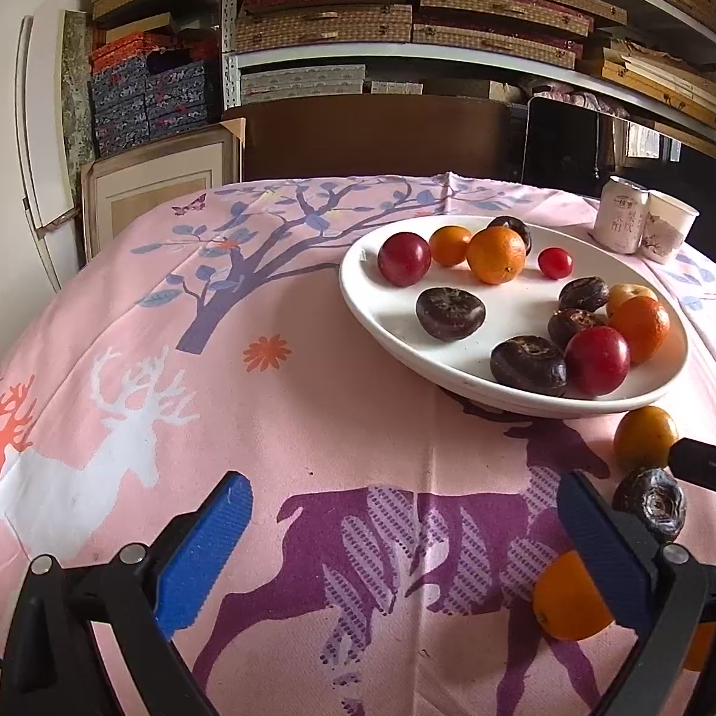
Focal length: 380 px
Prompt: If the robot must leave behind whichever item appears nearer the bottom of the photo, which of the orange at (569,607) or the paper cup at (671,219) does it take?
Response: the paper cup

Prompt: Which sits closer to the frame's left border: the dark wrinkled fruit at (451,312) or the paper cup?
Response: the dark wrinkled fruit

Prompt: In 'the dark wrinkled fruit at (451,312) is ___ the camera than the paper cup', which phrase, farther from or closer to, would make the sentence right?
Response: closer to

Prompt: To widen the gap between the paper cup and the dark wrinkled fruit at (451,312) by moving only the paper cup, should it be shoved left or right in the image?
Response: right

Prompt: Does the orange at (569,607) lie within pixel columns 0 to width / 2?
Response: no

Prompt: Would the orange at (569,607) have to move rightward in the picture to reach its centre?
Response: no

